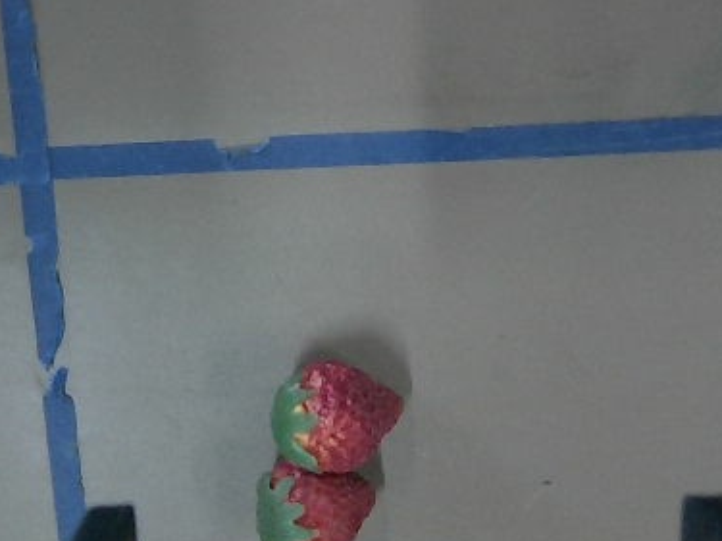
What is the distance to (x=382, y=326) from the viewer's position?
0.900 feet

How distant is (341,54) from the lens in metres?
0.252

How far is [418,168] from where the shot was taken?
0.855ft

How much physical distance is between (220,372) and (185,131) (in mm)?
75

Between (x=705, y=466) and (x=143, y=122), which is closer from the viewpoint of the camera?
(x=143, y=122)

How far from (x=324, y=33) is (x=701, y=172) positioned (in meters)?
0.117

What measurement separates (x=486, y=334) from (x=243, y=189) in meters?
0.085

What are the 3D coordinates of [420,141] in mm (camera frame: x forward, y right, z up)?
(259, 17, 38)

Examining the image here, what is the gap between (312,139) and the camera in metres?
0.258

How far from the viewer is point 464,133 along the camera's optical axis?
0.258 metres

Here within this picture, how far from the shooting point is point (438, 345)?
0.905ft

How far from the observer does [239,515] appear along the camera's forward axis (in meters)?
0.292

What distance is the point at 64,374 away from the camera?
0.277 metres

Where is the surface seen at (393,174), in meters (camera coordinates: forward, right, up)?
(0.261, 0.010, 0.028)

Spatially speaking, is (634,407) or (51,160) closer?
(51,160)

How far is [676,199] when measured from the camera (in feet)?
0.864

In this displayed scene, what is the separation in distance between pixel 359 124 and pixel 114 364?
0.106 metres

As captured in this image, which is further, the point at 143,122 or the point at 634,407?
the point at 634,407

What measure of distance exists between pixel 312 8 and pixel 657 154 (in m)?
0.108

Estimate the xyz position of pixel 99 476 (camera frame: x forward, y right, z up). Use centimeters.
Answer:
(28.7, -8.3, -6.5)

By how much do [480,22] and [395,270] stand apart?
77mm
